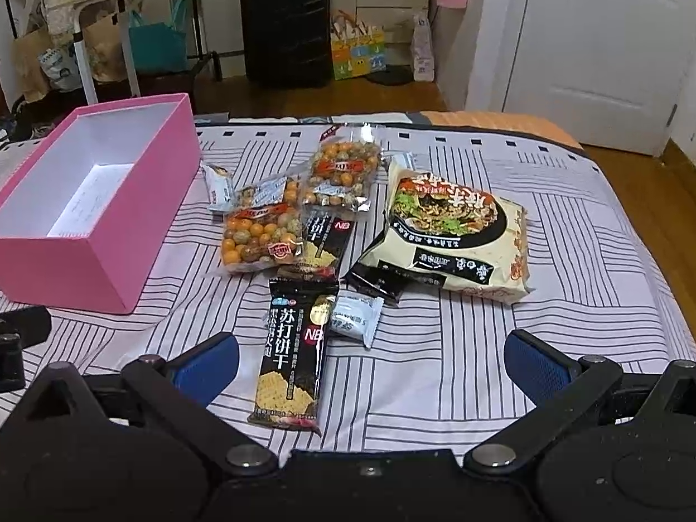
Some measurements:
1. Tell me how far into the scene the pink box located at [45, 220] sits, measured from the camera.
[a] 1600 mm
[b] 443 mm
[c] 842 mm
b
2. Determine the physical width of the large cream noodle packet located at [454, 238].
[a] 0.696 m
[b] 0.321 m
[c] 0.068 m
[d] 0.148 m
d
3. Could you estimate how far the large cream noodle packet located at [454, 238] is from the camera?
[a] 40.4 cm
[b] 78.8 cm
a
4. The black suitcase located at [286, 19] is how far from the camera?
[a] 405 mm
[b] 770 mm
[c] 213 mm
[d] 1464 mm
d
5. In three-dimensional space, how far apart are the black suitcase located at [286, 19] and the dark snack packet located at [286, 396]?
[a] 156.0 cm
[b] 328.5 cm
a
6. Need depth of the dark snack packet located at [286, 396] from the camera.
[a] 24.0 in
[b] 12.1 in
b
